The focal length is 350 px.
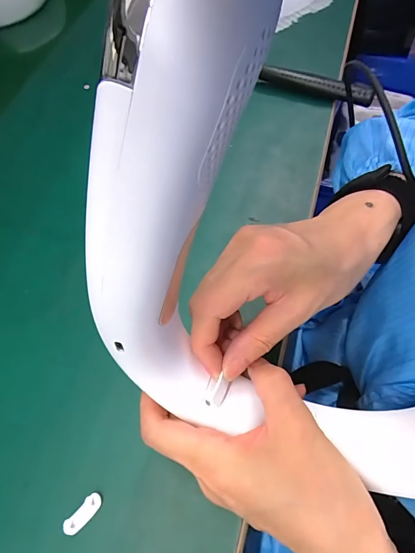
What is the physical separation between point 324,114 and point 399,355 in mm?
297

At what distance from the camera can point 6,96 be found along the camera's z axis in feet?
2.06

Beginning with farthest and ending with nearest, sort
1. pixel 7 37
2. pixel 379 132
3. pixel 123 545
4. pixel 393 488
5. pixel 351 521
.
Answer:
pixel 7 37, pixel 379 132, pixel 123 545, pixel 393 488, pixel 351 521

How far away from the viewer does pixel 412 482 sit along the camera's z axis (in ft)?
0.55

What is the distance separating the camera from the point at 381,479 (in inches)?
6.91

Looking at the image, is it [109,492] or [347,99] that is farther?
[347,99]

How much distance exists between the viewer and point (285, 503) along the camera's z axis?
156 millimetres

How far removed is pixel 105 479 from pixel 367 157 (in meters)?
0.30

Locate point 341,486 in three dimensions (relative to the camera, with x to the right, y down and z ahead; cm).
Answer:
(6.2, 9.7, 16.0)

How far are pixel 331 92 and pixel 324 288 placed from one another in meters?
0.30

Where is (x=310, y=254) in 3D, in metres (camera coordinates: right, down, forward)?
(0.055, -0.011, 0.189)

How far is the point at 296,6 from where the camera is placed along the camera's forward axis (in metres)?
0.50

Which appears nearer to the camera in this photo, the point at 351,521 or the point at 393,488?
the point at 351,521

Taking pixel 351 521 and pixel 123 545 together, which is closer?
pixel 351 521

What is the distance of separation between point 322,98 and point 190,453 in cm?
39.7

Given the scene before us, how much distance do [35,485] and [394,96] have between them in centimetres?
128.0

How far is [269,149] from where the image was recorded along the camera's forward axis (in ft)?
1.23

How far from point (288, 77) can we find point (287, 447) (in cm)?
39.6

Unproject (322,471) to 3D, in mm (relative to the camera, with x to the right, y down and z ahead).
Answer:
(53, 91, 161)

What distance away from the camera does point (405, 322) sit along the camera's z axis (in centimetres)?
20.5

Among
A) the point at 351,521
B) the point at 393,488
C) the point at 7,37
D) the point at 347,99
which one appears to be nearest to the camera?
the point at 351,521

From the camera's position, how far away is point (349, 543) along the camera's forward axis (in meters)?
0.15

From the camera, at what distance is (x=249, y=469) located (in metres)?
0.16
